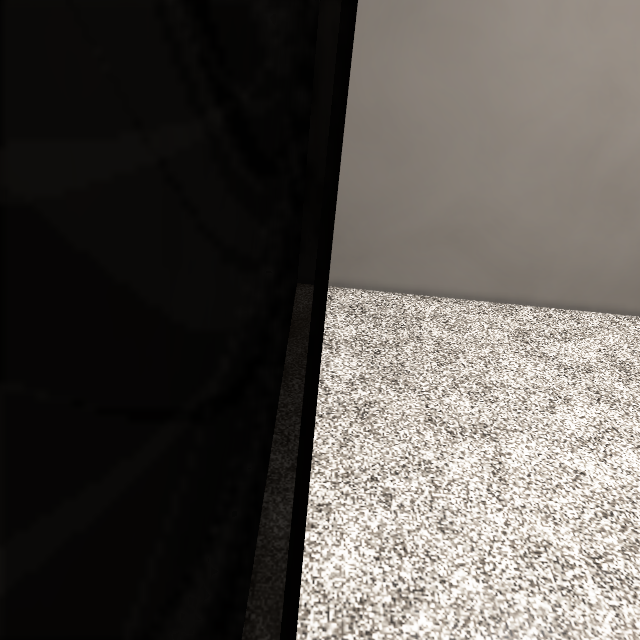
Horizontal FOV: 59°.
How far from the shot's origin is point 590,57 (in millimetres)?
1590

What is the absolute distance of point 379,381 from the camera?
4.981 feet

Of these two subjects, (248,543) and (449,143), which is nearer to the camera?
(248,543)

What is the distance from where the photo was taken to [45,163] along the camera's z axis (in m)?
0.12

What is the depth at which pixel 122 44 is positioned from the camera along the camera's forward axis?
156 mm

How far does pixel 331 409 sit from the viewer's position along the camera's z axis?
1398 mm

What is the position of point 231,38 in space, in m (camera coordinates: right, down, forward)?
(-0.050, -0.158, 0.316)

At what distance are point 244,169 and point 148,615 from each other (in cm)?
29.5

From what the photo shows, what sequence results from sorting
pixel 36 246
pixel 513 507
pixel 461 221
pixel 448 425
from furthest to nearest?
pixel 461 221
pixel 448 425
pixel 513 507
pixel 36 246

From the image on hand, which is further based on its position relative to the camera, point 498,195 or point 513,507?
point 498,195

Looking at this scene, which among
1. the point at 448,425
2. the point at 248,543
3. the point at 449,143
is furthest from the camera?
the point at 449,143

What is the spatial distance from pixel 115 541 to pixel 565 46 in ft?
5.88

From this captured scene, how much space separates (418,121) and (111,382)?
167.9 centimetres

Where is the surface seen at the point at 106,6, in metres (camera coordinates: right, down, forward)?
(-0.054, -0.080, 0.143)

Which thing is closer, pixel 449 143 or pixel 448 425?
pixel 448 425

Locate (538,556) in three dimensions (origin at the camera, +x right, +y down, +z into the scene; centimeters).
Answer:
(41.9, 45.3, 107.6)

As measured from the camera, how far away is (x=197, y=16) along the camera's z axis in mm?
236

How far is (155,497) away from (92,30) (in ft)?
0.60

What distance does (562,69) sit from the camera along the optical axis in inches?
63.30

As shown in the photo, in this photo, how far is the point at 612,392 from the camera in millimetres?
1575

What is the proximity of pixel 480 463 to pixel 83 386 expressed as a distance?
1.25m

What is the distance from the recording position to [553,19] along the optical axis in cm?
154.6

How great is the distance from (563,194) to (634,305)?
1.699 feet
